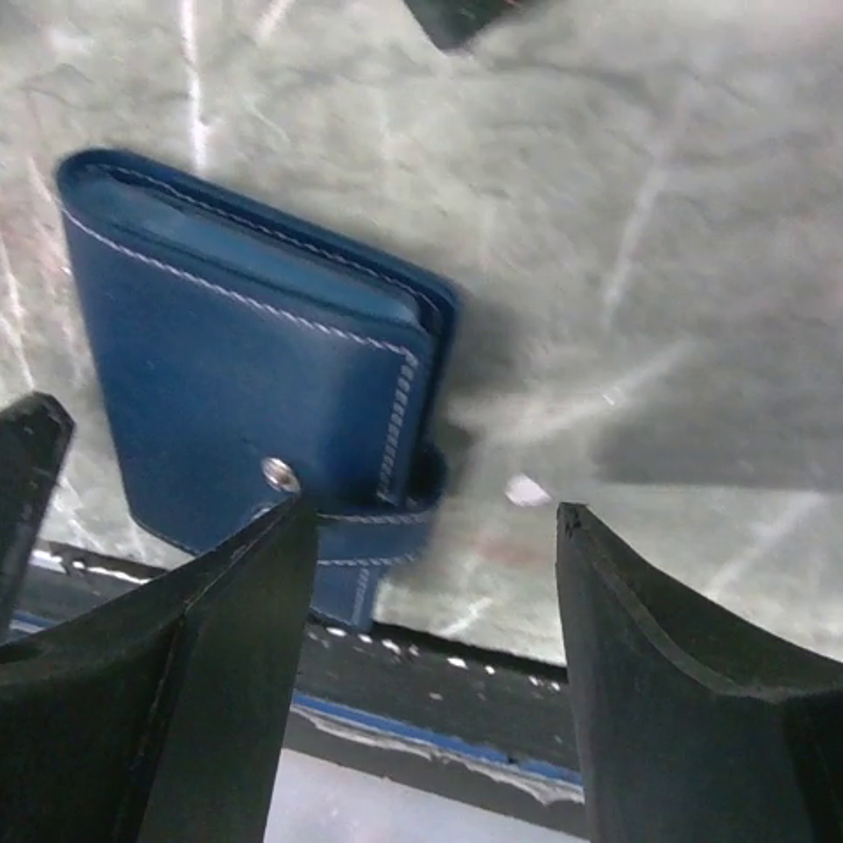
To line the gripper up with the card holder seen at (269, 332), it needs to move 0.03 m to the left.
